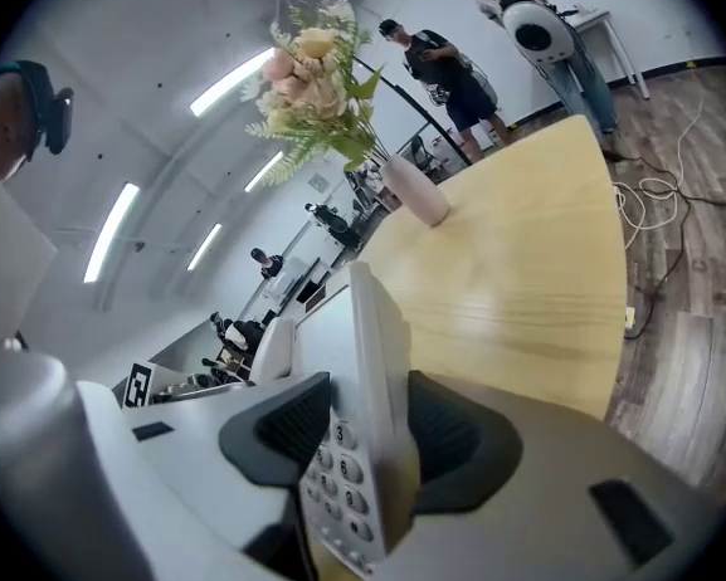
Please report the distance between the lens and the surface at (x=254, y=151).
1: 1015.1 cm
2: 602.9 cm
3: 358.1 cm
=> 3
Please report the distance between the lens and the surface at (x=277, y=240).
1: 1063.1 cm
2: 520.2 cm
=> 2
Please report the distance between the lens and the surface at (x=483, y=200).
1: 21.9 cm
2: 38.8 cm
3: 68.8 cm
4: 12.3 cm
=> 1
Please report the distance between the lens and the surface at (x=517, y=200).
1: 10.8 cm
2: 24.7 cm
3: 16.4 cm
=> 3
Please report the distance between the lens and the surface at (x=508, y=230).
1: 15.7 cm
2: 9.9 cm
3: 3.9 cm
4: 6.2 cm
=> 1
